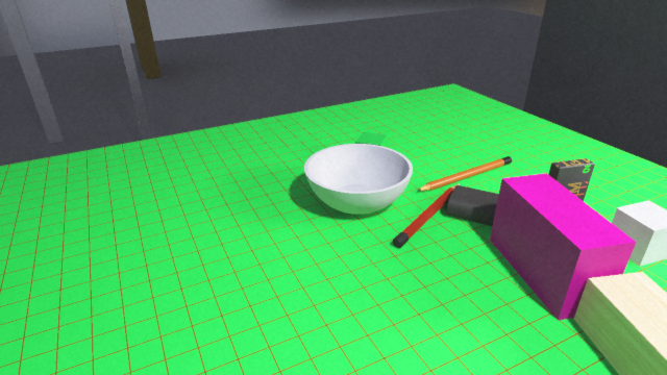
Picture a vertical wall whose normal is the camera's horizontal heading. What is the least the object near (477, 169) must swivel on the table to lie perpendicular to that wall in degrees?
Approximately 60°.
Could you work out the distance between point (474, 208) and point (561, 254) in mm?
Approximately 104 mm.
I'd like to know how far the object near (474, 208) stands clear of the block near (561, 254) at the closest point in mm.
Approximately 4 mm.
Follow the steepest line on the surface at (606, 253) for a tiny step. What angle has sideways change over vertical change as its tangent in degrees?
Approximately 0°.
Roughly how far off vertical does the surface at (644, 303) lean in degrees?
Approximately 90°.
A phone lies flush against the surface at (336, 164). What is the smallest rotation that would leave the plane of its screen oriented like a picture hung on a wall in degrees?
Approximately 27°.
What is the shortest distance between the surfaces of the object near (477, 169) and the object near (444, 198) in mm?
Approximately 8 mm.
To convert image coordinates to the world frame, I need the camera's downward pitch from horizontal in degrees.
Approximately 30°.
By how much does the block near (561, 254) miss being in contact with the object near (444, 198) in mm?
Approximately 51 mm.
